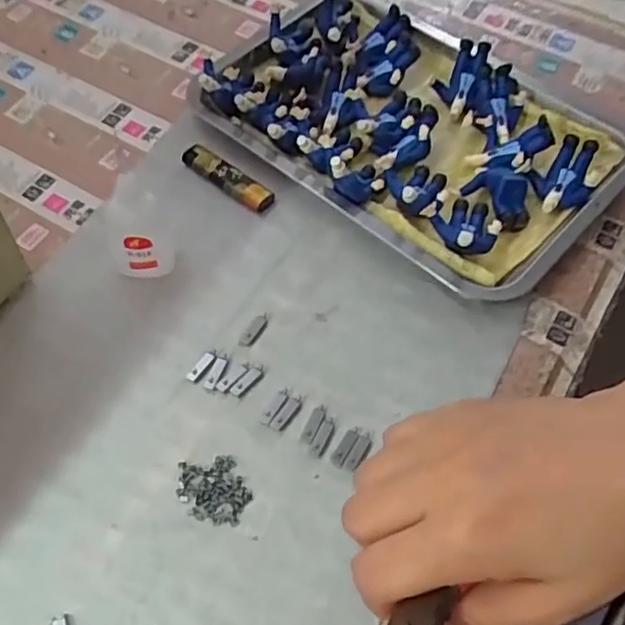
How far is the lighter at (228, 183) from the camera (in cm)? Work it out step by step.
Edge pixels: (185, 150), (270, 207)
Physical span ≈ 7.9 cm
Span in the image = √((270 - 185)² + (207 - 150)²) = 102 px
Focal length ≈ 610 px
Distance = focal length · physical span / span in the image = 610 · 7.9 / 102 = 47.2 cm
